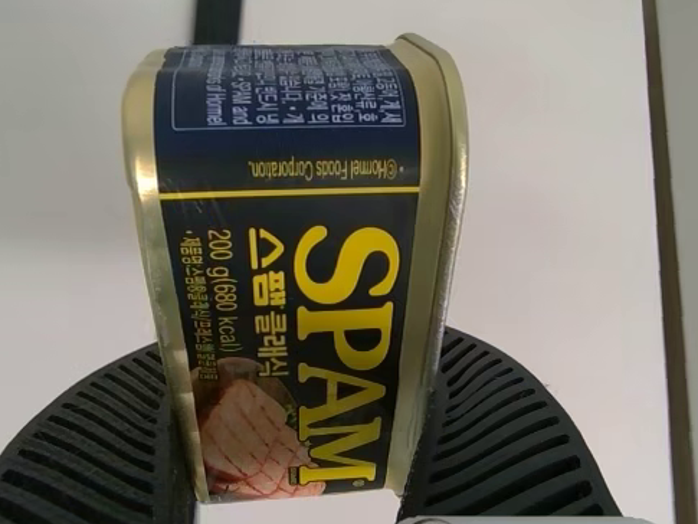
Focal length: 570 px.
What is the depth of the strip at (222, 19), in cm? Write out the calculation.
Real size ~ 2.4 cm
Edge pixels: (193, 19), (241, 19)
Size in the image = 241 - 193 = 48 px
Depth = focal length * real size / size in the image = 570 * 2.4 / 48 = 28.5 cm
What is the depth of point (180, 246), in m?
0.079
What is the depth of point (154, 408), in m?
0.097
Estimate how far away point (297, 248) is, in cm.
8.1
